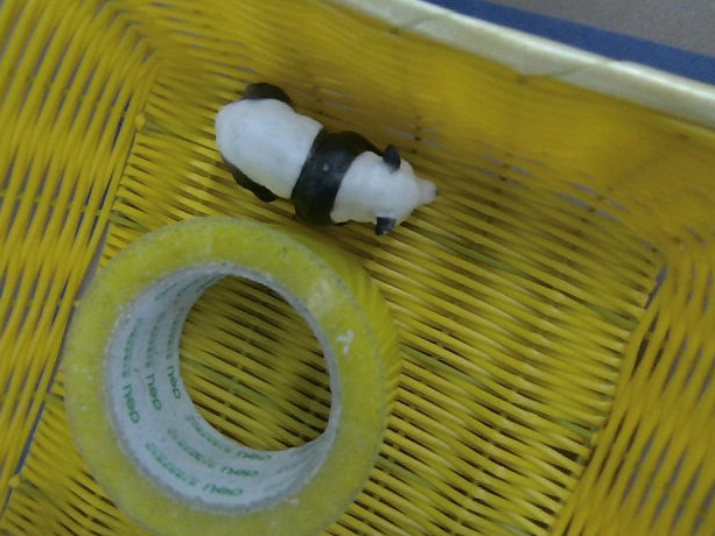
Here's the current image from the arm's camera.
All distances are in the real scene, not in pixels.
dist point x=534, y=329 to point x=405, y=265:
6.2 cm.
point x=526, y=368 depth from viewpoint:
23.3 cm.
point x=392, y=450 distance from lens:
24.0 cm.
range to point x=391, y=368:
21.0 cm.
